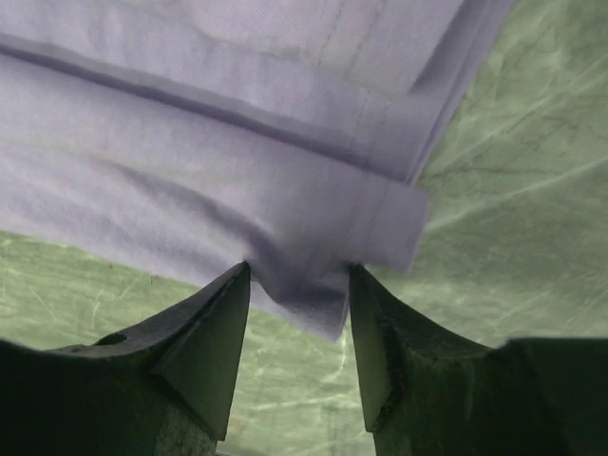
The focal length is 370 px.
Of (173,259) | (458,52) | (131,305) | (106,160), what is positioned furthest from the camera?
(131,305)

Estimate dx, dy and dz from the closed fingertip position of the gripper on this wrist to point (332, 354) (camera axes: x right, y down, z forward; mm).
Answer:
(17, 51, 54)

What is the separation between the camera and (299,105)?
104 mm

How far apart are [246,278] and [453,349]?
0.09 metres

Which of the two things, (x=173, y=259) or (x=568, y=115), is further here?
(x=173, y=259)

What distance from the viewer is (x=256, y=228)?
13.3 cm

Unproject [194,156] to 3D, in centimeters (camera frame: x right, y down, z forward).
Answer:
(-3.4, -2.1, 11.0)

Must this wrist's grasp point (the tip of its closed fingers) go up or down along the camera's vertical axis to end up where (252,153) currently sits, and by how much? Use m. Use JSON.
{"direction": "up", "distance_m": 0.040}

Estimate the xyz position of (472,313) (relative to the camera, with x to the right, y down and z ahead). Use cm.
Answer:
(6.9, 3.7, 16.0)

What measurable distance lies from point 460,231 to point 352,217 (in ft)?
0.13

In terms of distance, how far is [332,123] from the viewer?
10.6cm

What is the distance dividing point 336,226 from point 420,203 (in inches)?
1.10

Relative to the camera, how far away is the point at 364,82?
0.08 metres

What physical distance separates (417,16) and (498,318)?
135 millimetres

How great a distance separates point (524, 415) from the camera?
32 millimetres

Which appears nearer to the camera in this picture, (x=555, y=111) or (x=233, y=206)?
(x=555, y=111)

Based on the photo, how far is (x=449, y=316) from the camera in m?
0.16

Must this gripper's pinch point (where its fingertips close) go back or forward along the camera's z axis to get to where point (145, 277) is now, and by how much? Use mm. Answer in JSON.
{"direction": "forward", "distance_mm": 29}

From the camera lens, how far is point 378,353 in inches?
3.19

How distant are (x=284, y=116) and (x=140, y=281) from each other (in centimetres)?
12.2

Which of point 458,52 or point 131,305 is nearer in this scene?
point 458,52

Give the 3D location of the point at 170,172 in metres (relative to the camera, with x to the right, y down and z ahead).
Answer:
(-0.043, -0.016, 0.114)

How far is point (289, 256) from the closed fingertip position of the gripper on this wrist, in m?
0.01

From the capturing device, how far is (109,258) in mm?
162

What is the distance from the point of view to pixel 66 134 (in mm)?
108

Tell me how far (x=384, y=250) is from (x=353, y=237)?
1.2 cm

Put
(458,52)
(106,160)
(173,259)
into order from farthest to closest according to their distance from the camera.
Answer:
(173,259)
(106,160)
(458,52)
